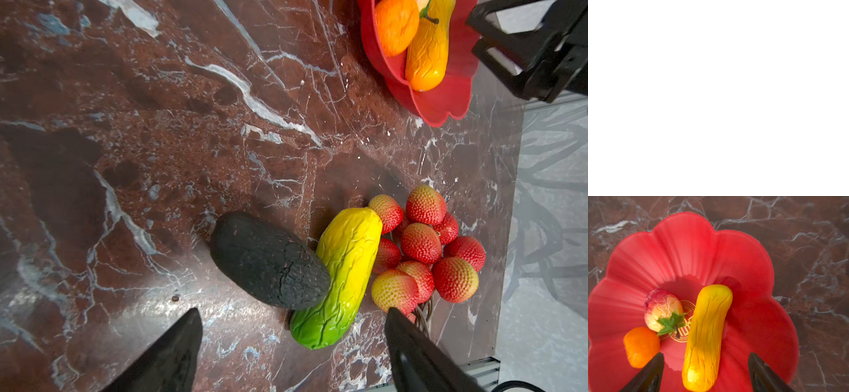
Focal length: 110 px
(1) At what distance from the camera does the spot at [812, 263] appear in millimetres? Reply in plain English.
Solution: The camera is separated from the spot at [812, 263] by 159 mm.
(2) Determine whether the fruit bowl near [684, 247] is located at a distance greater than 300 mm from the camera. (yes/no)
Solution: No.
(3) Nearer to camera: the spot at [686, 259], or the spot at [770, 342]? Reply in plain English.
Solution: The spot at [686, 259] and the spot at [770, 342] differ in depth, and the closer of them is the spot at [770, 342].
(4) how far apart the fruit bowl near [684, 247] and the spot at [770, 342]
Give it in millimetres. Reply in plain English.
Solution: A string stretched from the fruit bowl near [684, 247] to the spot at [770, 342] would measure 152 mm.
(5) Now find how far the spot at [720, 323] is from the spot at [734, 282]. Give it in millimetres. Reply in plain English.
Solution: The 3D distance between the spot at [734, 282] and the spot at [720, 323] comes to 53 mm.
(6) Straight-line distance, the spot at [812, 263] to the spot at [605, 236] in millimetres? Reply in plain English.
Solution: The estimated distance from the spot at [605, 236] to the spot at [812, 263] is 378 mm.
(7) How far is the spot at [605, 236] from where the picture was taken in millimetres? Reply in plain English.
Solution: The distance between the lens and the spot at [605, 236] is 213 mm.
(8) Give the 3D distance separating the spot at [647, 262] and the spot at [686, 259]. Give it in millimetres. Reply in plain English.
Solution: The distance separating the spot at [647, 262] and the spot at [686, 259] is roughly 62 mm.
